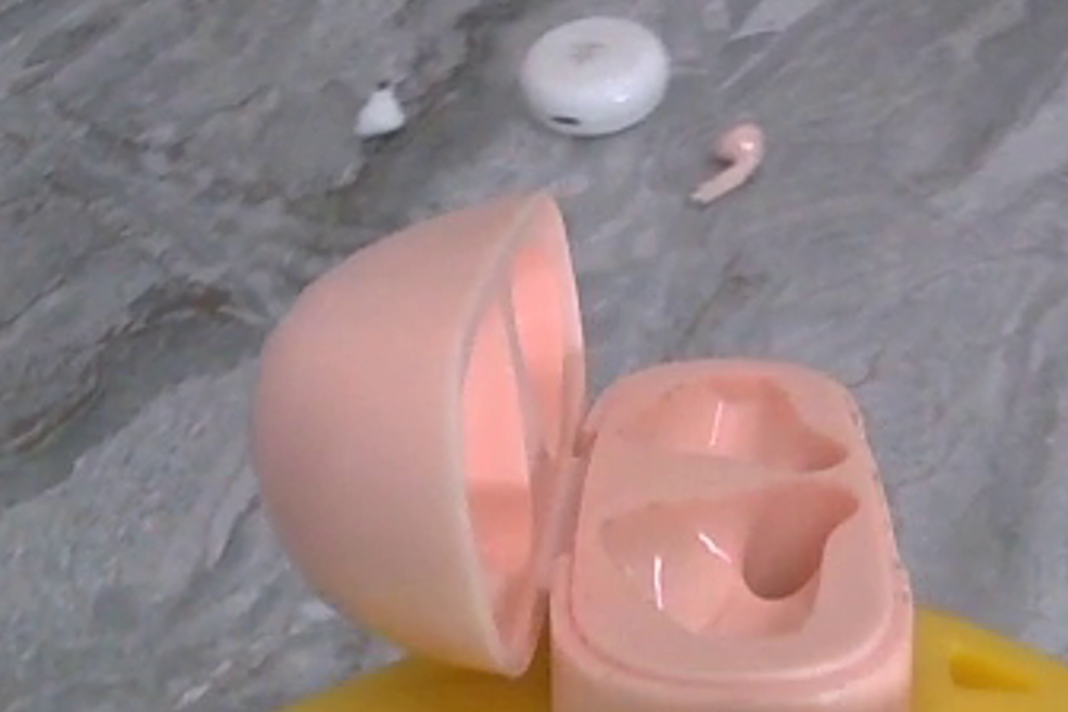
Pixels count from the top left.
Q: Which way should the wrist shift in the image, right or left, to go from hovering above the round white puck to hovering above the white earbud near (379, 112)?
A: left
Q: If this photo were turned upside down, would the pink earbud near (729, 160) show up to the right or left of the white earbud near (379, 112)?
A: left
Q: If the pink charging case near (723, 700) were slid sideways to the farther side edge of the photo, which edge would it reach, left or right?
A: left
